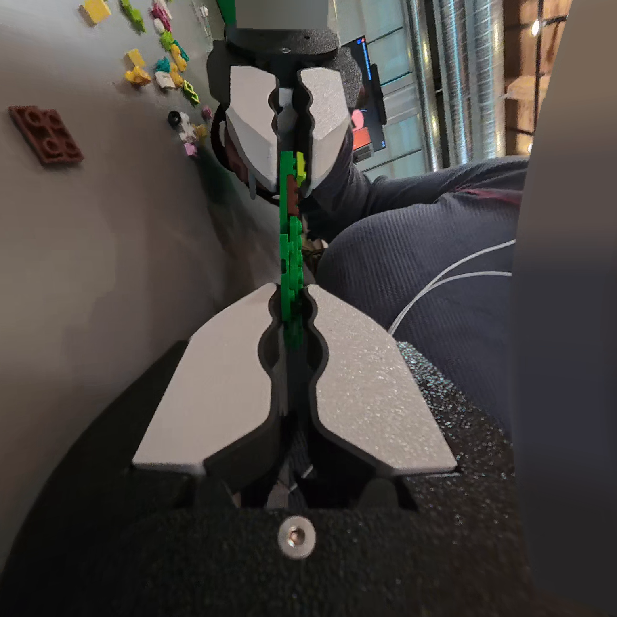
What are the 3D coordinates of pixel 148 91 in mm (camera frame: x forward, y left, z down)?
(184, 93, -124)

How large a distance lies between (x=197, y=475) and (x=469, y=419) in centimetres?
5.9

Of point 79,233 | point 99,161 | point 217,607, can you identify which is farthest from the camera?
point 99,161

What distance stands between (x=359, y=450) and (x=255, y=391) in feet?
0.090

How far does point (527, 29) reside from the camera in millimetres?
3727

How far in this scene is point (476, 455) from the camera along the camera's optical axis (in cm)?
6.7

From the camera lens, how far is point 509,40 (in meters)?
4.003

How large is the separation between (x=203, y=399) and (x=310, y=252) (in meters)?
0.499

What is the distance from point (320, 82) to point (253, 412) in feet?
0.656

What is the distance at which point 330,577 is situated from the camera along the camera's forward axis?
4.5cm

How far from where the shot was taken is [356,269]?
0.293m

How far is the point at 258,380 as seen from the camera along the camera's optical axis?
81mm

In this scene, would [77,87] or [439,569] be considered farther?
[77,87]

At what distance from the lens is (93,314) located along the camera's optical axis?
0.334 feet

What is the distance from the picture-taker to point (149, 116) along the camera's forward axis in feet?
0.580

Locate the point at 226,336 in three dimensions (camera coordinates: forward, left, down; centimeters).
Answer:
(9.5, 2.5, 0.9)

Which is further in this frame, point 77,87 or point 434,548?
point 77,87

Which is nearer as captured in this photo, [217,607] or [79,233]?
[217,607]

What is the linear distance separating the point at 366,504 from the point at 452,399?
3.5 centimetres

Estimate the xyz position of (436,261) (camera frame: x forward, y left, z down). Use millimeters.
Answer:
(273, -103, -37)

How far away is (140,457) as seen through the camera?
6.2 centimetres

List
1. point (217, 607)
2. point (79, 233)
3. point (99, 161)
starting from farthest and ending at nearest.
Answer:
point (99, 161), point (79, 233), point (217, 607)
